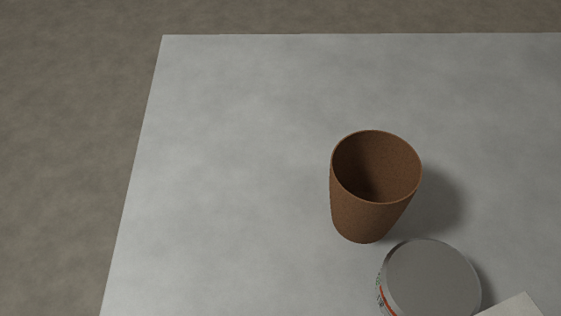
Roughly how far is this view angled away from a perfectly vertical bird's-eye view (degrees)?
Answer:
36°
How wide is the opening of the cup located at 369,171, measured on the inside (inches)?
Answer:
2.9 inches
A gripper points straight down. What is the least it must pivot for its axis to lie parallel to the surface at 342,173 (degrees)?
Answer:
6°
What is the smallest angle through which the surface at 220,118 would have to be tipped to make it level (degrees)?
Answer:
0°
